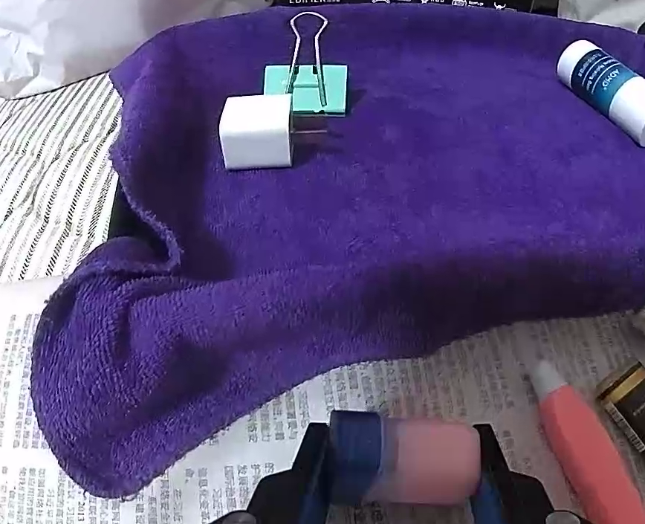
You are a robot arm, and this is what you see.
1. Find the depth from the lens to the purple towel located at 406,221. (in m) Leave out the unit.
0.172
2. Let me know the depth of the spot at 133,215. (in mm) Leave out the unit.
140
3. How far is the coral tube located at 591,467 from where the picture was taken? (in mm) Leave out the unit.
103
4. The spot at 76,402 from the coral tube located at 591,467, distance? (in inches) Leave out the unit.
5.5
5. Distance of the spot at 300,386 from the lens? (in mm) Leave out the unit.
135
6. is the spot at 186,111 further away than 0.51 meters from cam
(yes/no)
no
